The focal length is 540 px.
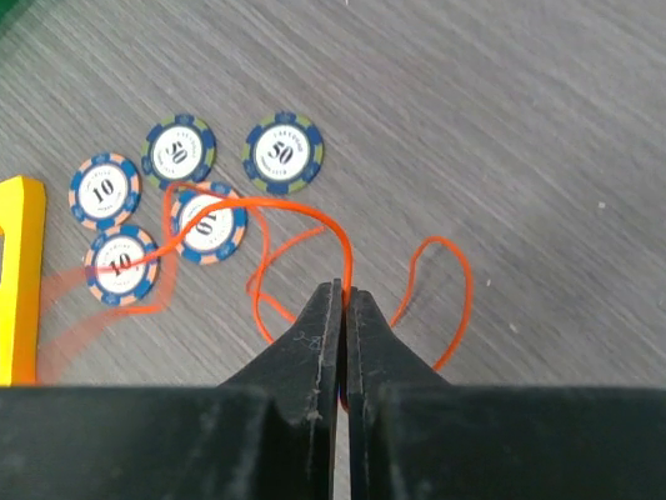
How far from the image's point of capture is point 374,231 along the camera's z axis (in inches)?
9.71

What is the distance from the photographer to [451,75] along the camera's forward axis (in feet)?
0.811

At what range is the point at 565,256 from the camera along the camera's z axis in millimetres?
226

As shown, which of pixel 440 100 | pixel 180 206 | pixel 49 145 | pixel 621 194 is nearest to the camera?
pixel 621 194

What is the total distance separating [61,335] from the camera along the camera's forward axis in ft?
0.910

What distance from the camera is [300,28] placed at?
26.9 cm

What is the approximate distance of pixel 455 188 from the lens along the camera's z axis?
0.240 m

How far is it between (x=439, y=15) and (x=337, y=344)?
203mm

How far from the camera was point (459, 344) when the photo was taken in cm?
23.2

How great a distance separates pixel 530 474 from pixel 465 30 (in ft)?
0.825

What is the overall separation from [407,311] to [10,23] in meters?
0.279

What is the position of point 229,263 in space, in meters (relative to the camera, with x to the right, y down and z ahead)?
(-0.049, 0.006, 0.261)

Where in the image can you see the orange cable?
(345, 268)

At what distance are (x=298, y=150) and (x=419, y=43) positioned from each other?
0.253 ft

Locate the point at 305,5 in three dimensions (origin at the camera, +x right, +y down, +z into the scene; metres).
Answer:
(-0.014, -0.123, 0.269)

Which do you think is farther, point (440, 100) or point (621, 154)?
point (440, 100)

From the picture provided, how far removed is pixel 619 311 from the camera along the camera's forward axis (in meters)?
0.218

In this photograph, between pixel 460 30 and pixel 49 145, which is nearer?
pixel 460 30
